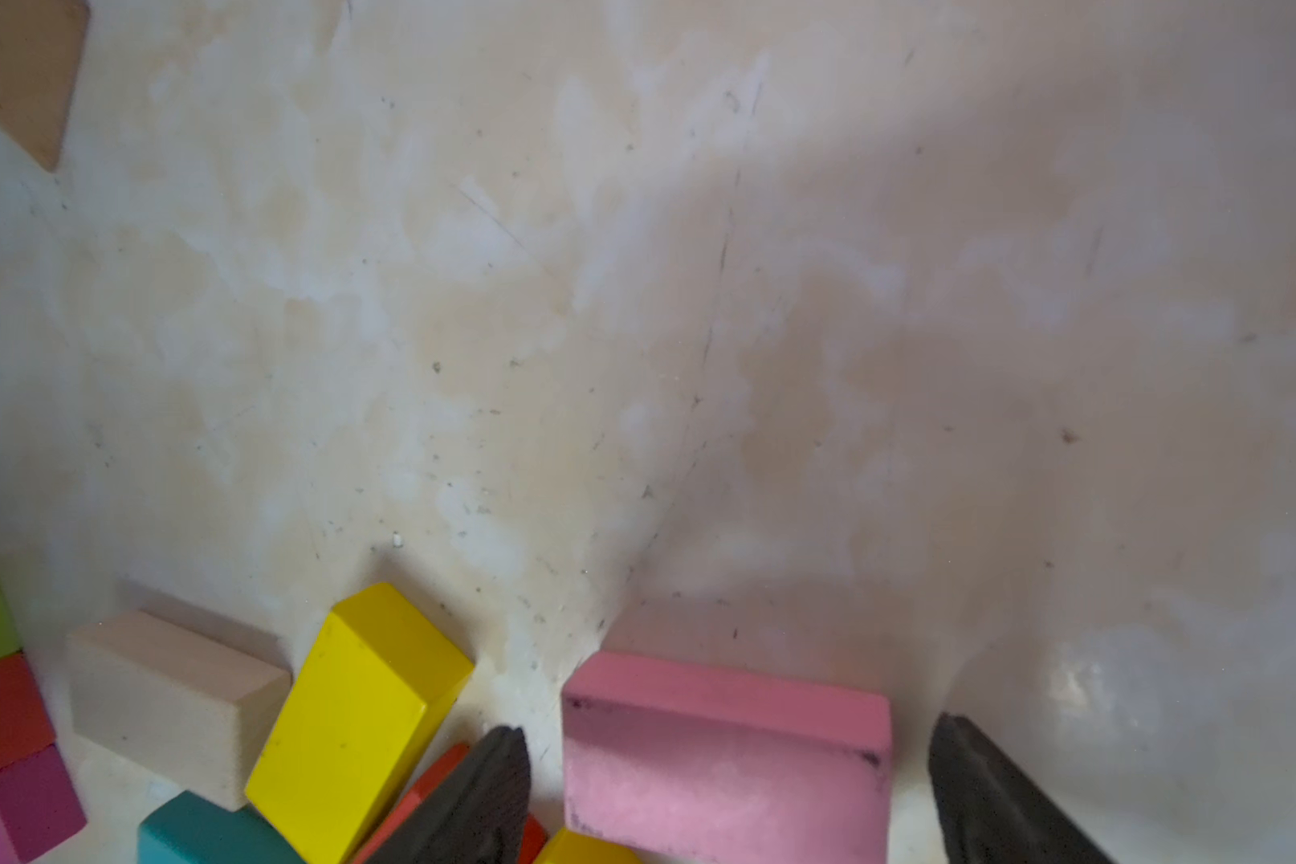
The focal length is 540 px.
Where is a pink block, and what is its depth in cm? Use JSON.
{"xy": [732, 768], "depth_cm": 10.0}
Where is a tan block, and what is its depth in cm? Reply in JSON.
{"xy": [176, 701], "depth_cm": 13.6}
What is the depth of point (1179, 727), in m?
0.094
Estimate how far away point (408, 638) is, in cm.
12.3
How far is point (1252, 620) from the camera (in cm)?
8.9
